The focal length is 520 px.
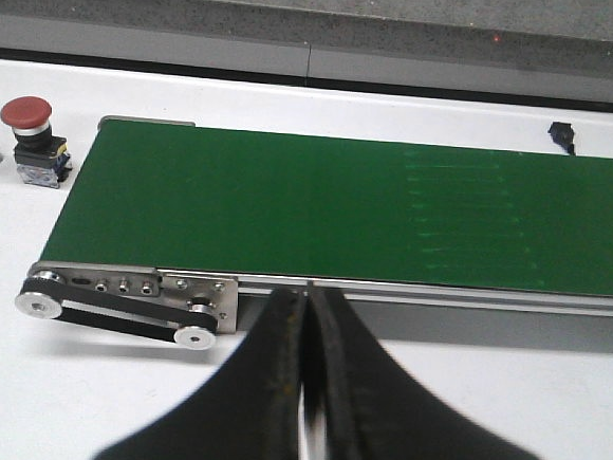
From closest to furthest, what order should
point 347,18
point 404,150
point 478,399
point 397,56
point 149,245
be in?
1. point 149,245
2. point 478,399
3. point 404,150
4. point 347,18
5. point 397,56

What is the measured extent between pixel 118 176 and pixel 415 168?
0.771ft

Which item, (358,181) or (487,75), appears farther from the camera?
(487,75)

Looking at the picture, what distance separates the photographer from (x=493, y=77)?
600 millimetres

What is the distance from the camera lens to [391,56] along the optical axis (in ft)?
1.913

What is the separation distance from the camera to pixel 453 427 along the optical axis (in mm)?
68

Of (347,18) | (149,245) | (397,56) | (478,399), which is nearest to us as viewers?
(149,245)

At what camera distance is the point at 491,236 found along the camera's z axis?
0.385m

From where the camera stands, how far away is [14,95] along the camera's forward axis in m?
0.549

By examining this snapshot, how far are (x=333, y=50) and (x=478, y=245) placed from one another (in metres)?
0.310

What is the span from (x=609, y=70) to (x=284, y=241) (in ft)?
1.507

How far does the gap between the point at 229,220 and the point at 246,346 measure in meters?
0.284

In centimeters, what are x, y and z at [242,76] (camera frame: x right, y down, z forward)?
(-7.6, -18.2, 60.9)

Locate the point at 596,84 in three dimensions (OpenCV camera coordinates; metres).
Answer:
(0.339, -0.171, 0.603)

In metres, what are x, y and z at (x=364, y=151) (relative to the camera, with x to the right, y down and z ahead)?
(0.049, -0.066, 0.435)

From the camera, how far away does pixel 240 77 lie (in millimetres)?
610

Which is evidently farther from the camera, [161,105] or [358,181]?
[161,105]

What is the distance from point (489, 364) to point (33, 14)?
57.1 centimetres

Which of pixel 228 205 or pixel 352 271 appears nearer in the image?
pixel 352 271

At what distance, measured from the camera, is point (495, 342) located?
0.410 metres

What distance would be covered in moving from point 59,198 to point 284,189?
0.212 metres

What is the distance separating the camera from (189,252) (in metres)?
0.349

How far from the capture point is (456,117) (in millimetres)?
599
